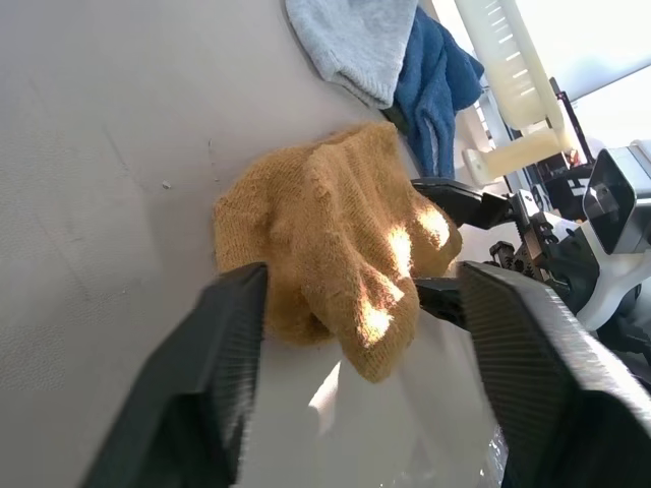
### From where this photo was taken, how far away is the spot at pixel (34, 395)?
About 8.0cm.

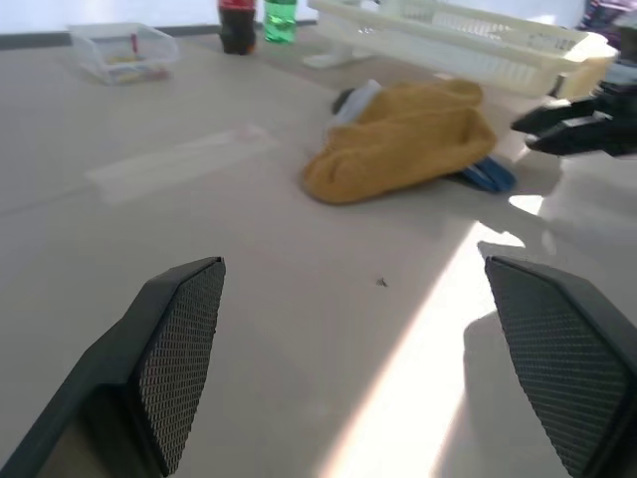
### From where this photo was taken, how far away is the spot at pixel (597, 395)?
About 6.2cm.

